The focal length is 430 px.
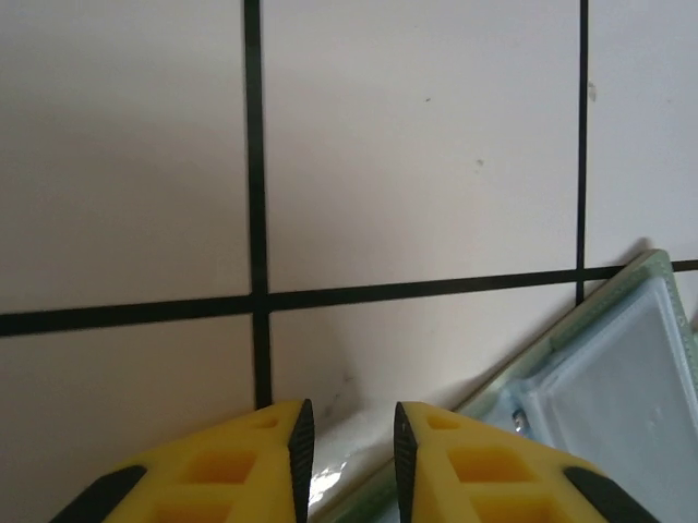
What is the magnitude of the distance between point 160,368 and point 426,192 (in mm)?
71

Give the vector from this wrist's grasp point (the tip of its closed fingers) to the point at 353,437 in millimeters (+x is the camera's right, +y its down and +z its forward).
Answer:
(0, 7, 7)

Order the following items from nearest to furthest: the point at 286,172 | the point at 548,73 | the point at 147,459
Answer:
the point at 147,459
the point at 286,172
the point at 548,73

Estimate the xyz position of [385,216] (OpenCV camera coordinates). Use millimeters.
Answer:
(9, -11, 102)

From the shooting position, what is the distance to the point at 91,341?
7.7 centimetres

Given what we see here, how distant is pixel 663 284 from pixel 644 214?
0.085 feet

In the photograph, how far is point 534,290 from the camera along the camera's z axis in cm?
12.5

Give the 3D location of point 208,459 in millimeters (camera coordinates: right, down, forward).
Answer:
(-23, 32, 70)

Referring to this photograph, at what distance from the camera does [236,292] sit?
8.8 cm

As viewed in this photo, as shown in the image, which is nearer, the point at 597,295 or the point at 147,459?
the point at 147,459

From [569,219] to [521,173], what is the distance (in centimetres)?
2.4

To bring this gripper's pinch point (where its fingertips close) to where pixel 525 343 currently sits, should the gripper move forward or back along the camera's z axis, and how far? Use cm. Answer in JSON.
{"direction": "forward", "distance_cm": 3.1}

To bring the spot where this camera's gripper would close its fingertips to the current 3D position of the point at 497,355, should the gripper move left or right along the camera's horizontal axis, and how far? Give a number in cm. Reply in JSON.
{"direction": "right", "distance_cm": 4.1}

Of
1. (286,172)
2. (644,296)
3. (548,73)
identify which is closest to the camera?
(286,172)

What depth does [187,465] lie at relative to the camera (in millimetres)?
65

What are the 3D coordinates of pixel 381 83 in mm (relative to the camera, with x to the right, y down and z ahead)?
(8, -42, 99)

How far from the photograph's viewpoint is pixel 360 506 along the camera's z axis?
0.100 meters

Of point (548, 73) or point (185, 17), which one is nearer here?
point (185, 17)

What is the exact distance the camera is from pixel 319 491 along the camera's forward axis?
0.098 metres

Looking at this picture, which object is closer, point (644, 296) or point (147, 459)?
point (147, 459)

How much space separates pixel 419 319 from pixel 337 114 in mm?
52

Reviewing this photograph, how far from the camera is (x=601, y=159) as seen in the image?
0.439ft

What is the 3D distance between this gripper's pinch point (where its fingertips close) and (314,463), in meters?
0.014

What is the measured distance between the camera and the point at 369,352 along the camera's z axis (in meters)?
0.102

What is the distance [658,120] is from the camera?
146 mm

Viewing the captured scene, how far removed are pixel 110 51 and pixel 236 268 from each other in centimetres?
4.5

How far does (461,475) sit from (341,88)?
80 mm
